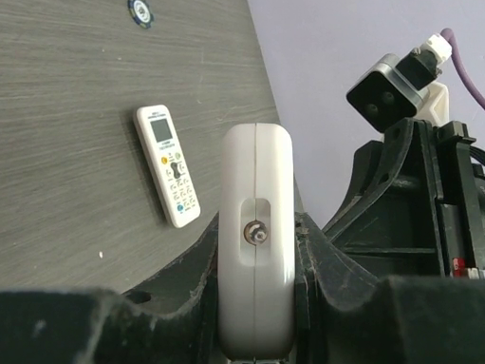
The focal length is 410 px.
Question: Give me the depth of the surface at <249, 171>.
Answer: The camera is 0.092 metres from the surface at <249, 171>.

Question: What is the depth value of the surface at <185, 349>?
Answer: Close to 0.063 metres.

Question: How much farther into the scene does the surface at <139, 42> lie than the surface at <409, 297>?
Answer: The gap is 0.438 metres.

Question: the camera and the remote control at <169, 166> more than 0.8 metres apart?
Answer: No.

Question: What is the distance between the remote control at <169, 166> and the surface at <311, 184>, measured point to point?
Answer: My estimate is 0.466 metres.

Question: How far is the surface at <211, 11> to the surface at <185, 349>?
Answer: Roughly 0.656 metres.

